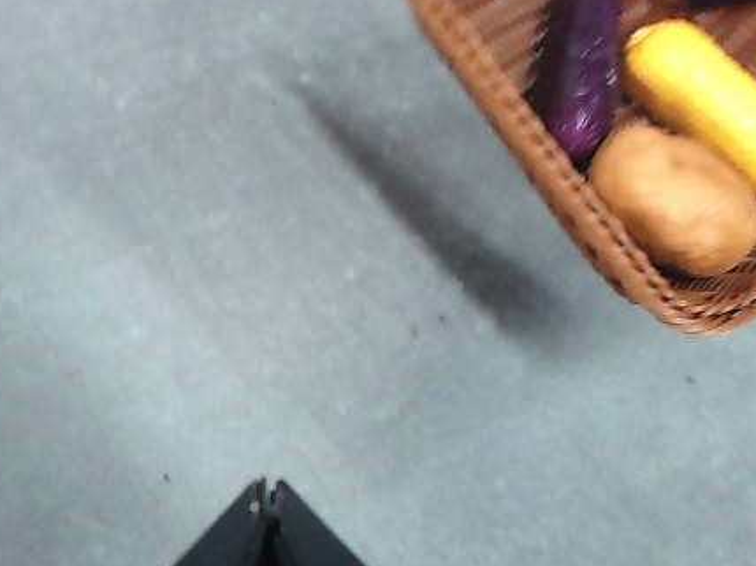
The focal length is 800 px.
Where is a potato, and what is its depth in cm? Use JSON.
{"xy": [677, 194], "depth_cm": 36.5}
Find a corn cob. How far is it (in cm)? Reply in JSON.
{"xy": [721, 108], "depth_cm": 37.5}
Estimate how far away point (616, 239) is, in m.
0.365
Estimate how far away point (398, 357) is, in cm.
52.2
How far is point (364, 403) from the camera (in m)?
0.501
